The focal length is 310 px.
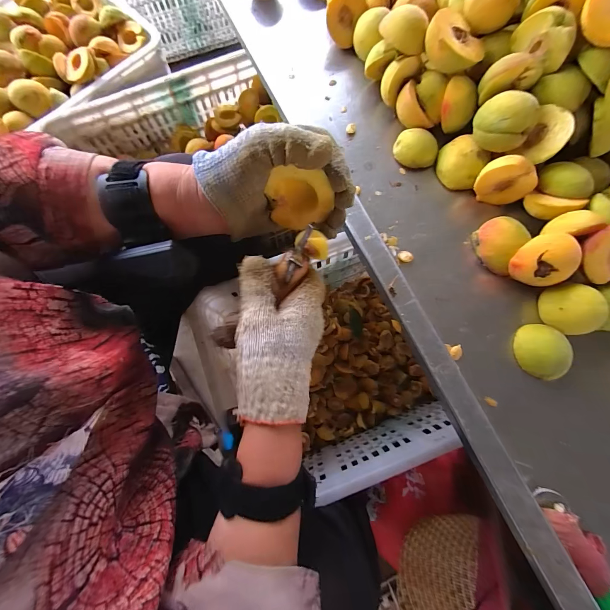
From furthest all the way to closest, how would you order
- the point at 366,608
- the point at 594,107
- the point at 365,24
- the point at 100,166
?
the point at 365,24 > the point at 594,107 > the point at 366,608 > the point at 100,166

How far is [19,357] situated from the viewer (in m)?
0.18

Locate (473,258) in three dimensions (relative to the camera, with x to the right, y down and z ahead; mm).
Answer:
(206, -57, 374)

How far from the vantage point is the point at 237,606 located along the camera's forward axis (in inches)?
7.10

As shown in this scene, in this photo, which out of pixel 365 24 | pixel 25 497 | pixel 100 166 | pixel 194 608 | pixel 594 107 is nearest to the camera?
pixel 25 497

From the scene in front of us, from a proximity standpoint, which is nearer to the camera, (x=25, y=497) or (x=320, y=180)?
(x=25, y=497)

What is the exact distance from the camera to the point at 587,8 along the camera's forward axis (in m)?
0.30

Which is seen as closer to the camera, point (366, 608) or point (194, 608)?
point (194, 608)

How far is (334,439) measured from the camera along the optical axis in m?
0.65

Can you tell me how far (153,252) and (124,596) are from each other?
0.22 m

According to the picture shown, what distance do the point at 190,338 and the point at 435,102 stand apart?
661 mm

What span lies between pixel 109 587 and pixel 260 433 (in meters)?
0.13

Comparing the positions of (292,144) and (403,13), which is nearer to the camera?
(292,144)

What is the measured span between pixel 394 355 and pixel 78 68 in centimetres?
87.8

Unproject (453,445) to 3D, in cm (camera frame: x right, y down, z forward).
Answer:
(20.8, 19.6, 42.8)

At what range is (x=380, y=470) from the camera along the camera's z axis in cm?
42.3

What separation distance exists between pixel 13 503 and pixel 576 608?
39.4 cm

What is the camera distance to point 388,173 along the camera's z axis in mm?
399

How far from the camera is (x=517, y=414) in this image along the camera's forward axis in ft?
1.07

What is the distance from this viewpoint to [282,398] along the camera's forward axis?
0.20m

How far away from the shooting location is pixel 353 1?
0.42 metres

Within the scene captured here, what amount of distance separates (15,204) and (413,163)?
1.321 ft

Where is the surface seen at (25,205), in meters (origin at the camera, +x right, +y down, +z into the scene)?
(-0.199, -0.070, 0.217)
